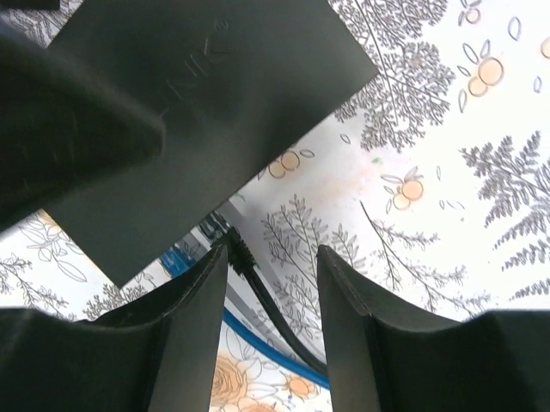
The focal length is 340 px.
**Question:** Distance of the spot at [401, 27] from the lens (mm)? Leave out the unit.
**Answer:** 145

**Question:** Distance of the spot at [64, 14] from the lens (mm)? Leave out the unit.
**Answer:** 161

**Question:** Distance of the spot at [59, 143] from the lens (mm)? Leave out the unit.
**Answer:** 74

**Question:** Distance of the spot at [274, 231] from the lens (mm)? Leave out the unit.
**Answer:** 178

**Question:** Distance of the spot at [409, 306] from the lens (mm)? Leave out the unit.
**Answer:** 81

